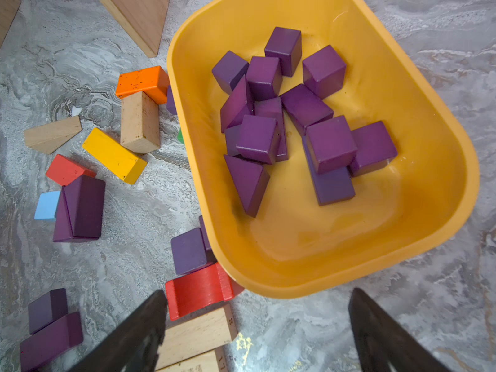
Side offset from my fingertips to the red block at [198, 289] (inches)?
1.9 in to the left
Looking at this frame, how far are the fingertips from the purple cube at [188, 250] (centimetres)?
about 10.0 cm
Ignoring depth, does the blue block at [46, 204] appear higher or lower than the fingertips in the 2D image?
higher
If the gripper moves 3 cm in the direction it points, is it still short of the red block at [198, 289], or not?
yes
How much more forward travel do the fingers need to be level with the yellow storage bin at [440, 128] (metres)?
about 0.065 m
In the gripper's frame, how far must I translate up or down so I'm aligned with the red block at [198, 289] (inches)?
2.7 in down
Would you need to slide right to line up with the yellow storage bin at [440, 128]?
yes
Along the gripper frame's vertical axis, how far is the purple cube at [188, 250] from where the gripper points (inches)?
1.6 in down
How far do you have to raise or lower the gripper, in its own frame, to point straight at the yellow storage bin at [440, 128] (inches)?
2.3 in up
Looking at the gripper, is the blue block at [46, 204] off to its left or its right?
left
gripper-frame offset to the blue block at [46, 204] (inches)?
9.2 in to the left; 1.5 in down; 5.3 in forward
